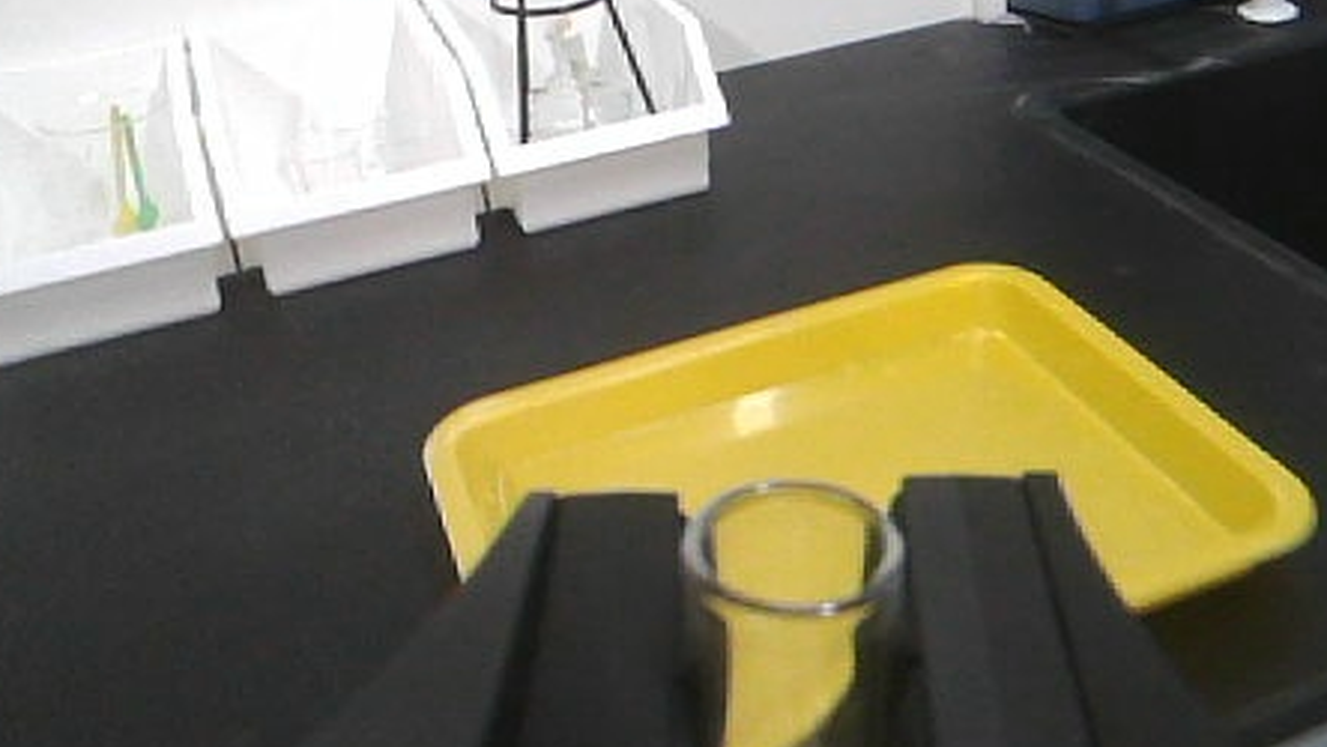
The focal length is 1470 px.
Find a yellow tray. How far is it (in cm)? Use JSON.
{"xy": [957, 369], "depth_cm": 78.0}
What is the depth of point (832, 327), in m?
0.78
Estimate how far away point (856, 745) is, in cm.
11.1
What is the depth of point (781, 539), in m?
0.12
